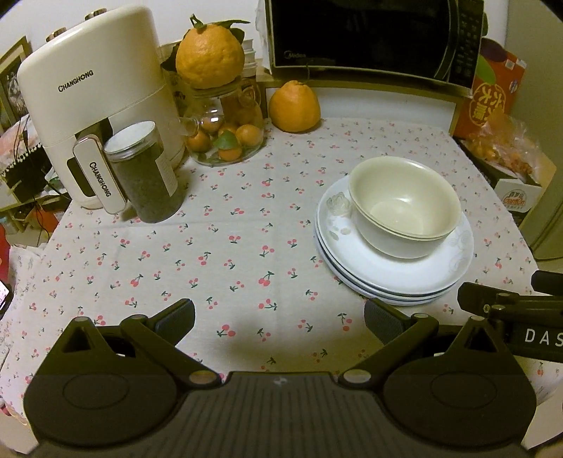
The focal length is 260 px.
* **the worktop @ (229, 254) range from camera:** 29.1 centimetres.
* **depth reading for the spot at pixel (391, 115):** 52.0 centimetres.
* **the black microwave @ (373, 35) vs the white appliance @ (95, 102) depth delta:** 10.5 centimetres.
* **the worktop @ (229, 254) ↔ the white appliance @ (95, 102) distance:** 27.2 centimetres.
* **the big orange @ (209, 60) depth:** 27.0 centimetres.
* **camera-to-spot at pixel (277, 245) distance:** 29.6 centimetres.
